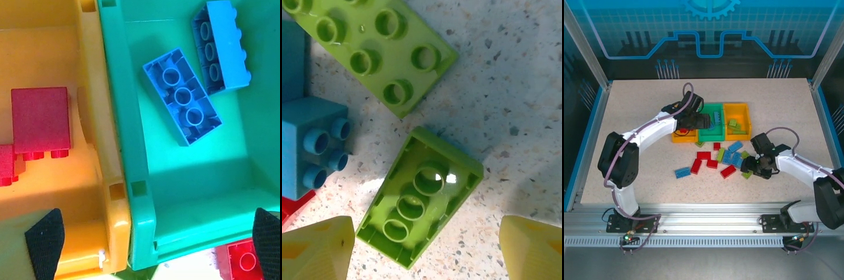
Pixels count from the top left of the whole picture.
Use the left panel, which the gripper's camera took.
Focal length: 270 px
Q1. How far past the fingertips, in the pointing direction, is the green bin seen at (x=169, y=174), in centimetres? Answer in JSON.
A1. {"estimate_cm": 10}

